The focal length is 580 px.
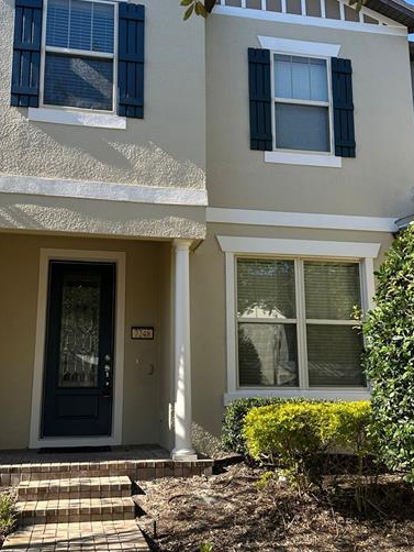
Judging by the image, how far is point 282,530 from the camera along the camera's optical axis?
17.1 ft

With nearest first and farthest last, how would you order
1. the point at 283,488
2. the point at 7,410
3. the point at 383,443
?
the point at 383,443
the point at 283,488
the point at 7,410

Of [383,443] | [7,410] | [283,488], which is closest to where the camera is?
[383,443]

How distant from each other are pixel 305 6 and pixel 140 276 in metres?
5.00

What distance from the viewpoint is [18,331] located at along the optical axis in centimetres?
778

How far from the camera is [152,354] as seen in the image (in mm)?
8193

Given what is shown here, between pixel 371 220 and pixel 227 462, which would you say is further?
pixel 371 220

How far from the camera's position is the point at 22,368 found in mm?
7689

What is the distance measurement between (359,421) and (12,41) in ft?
19.3

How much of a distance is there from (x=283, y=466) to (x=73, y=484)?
7.26 feet

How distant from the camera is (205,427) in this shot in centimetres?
758

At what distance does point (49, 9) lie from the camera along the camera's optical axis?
7.33 meters

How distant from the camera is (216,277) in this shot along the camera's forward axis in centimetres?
801

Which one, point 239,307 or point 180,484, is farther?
point 239,307

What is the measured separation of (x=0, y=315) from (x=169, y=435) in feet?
9.10

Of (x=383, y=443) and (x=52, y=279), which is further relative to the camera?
(x=52, y=279)

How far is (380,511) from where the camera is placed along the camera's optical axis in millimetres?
5712

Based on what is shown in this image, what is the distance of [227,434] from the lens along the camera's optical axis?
723cm

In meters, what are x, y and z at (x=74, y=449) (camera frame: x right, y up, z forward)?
(-1.72, -2.24, 7.48)

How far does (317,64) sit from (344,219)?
8.17ft

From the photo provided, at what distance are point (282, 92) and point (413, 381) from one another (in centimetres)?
566

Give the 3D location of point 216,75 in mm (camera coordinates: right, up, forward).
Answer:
(142, 2916, 8547)

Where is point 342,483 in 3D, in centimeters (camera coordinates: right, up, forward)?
(142, -219, 617)
